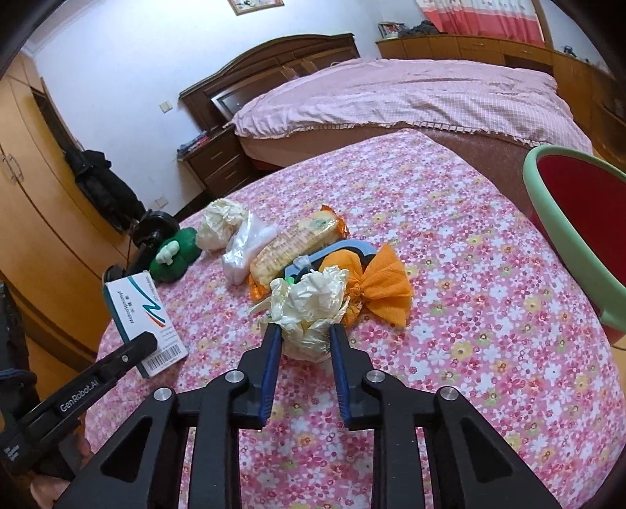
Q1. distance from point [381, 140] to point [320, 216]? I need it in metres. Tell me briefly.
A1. Approximately 0.209 m.

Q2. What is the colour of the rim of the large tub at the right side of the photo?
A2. Light green.

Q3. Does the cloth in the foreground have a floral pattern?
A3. Yes, it does.

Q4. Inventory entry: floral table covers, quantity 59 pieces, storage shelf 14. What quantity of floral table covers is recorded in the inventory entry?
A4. The recorded quantity is 59 pieces.

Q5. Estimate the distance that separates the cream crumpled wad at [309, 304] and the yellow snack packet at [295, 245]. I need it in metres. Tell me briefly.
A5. It comes to 0.083 m.

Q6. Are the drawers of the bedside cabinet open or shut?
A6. The drawers of the bedside cabinet are shut.

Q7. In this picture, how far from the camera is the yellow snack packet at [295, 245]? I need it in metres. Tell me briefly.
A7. Around 0.198 m.

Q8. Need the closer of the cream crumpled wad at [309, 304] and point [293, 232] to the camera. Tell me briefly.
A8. The cream crumpled wad at [309, 304] is the nearer one.

